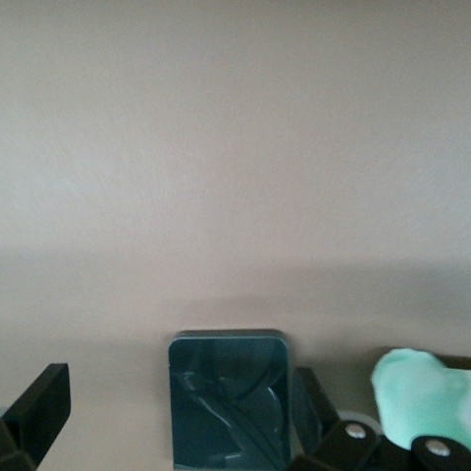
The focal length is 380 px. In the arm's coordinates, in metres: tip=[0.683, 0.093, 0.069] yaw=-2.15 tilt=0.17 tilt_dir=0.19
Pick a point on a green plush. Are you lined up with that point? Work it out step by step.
Green plush: at (426, 397)
Spot straight below the gripper: (203, 336)
Gap right in the picture ≈ 0.109 m
Gap up in the picture ≈ -0.016 m
Picture right, in the arm's axes = (cos(yaw), sin(yaw)) = (cos(-2.15), sin(-2.15)) = (-0.547, -0.837)
Picture up, in the arm's axes = (-sin(yaw), cos(yaw)) = (0.837, -0.547)
Move = gap right × picture right + gap up × picture up = 0.109 × (-0.547, -0.837) + (-0.016) × (0.837, -0.547) = (-0.073, -0.082) m
New position = tip + move = (0.683, 0.093) + (-0.073, -0.082) = (0.610, 0.011) m
Distance to move = √((-0.073)² + (-0.082)²) = 0.110 m
Lined up (within 0.02 m)? 0.110 ≥ 0.02, so no
